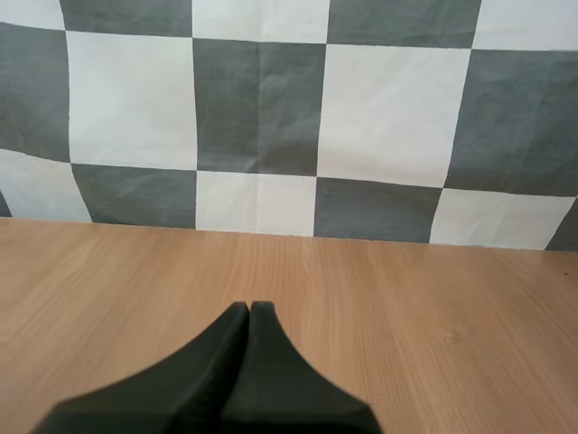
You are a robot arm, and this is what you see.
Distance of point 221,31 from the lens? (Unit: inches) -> 15.8 inches
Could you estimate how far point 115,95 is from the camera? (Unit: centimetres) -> 42.9 centimetres
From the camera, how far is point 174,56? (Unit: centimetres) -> 41.2 centimetres
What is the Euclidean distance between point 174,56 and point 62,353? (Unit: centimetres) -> 33.4 centimetres
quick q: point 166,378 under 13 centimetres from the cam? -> yes
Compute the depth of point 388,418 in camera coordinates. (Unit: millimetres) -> 249 millimetres
